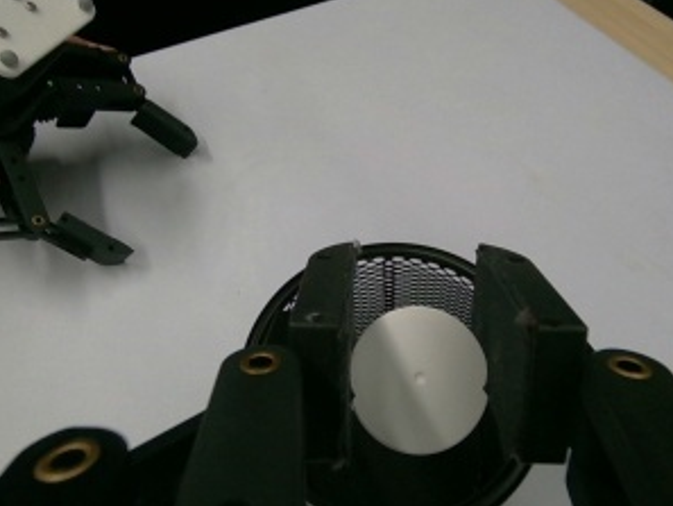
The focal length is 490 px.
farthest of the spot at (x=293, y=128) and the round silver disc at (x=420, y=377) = The spot at (x=293, y=128)
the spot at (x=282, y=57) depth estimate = 40.5 centimetres
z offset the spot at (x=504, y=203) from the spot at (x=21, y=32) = 7.6 centimetres
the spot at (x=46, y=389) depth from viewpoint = 25.9 centimetres
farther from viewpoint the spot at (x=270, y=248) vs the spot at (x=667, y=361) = The spot at (x=270, y=248)
